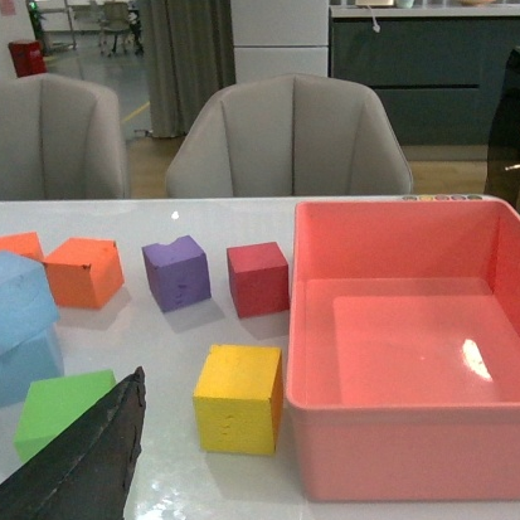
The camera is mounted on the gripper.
Could you work out how far sideways the hand has to go to line up with the yellow cube? Left by 4.9 cm
Teleop check — nudging the hand 15 cm forward, would it still be short of the yellow cube? True or false? True
